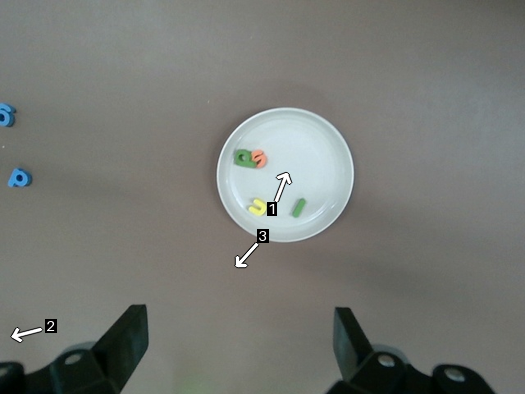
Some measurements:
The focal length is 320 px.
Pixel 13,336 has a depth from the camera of 0.57 m.
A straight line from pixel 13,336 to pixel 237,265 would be 0.44 m long.
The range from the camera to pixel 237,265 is 0.52 m.
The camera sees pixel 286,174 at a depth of 0.48 m.
